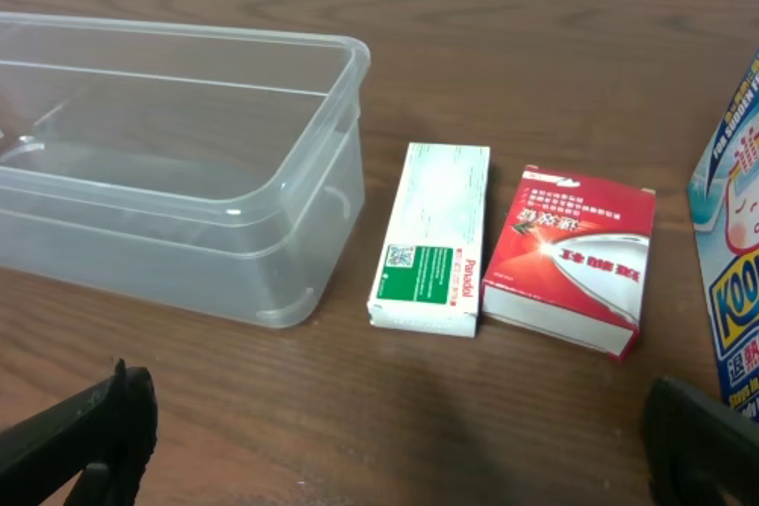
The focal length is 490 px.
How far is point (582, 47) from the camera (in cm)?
42.4
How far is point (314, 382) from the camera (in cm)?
23.2
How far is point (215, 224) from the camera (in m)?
0.186
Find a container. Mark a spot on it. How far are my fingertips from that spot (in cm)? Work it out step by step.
Where the fingertips would meet: pixel (396, 411), depth ≈ 9.5 cm
Container: pixel (140, 147), depth ≈ 36.2 cm
Ahead = object depth - fingertip depth = 36.2 - 9.5 = 26.7 cm
Right of the fingertips ≈ -19.0 cm
Down from the fingertips ≈ -9.7 cm
Distance = √(ahead² + right² + down²) = √(26.7² + (-19.0)² + (-9.7)²) = 34.2 cm
